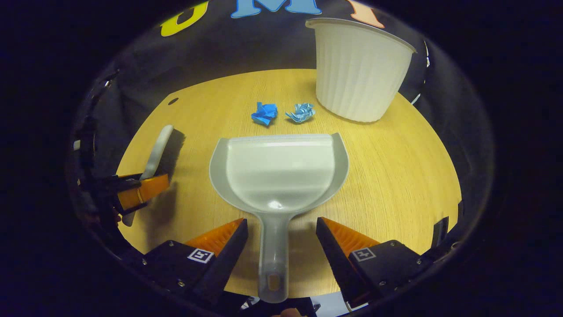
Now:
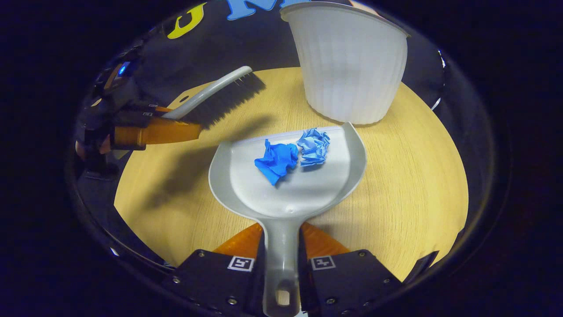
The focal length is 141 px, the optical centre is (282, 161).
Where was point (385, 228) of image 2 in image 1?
[402, 171]
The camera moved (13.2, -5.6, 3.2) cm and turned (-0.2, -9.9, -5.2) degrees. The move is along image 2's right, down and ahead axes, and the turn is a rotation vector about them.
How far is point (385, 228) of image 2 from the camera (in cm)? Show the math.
Match in image 1: (402, 171)
Lens distortion: too large to triangulate
Depth ≈ 13.1 cm
